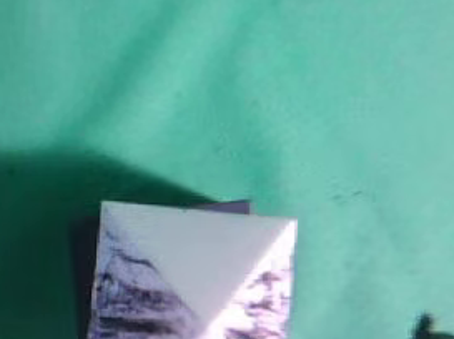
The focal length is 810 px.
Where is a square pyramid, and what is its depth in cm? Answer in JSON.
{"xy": [193, 283], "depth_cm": 24.0}
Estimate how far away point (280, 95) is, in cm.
35.5
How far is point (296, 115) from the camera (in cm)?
35.5
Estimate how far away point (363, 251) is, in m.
0.349
